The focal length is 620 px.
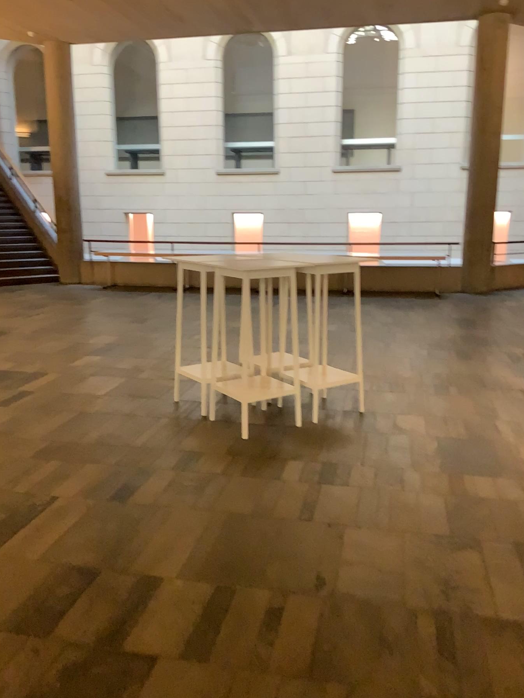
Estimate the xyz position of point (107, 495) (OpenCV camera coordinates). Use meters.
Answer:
(-0.84, 0.80, 3.38)

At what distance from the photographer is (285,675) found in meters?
2.09

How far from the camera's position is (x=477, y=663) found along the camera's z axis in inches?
84.3

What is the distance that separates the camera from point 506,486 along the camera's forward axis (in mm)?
3530

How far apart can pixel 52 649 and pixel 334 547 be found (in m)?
1.28

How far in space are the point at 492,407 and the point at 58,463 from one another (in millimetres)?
3224

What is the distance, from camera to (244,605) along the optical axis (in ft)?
8.03

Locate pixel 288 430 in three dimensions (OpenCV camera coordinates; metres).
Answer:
(0.19, 0.58, 4.40)

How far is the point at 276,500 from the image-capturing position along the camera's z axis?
11.0 ft

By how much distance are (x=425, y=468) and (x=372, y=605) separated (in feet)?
4.73

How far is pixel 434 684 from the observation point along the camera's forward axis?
205 centimetres

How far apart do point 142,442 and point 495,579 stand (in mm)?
2360

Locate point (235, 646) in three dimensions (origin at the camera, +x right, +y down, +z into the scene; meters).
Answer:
(-0.09, 1.07, 2.22)

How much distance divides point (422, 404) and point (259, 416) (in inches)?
51.1

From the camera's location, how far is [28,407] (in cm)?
481

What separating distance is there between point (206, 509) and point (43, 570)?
86cm

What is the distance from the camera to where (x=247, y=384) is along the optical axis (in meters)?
4.42

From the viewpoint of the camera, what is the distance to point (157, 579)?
262cm
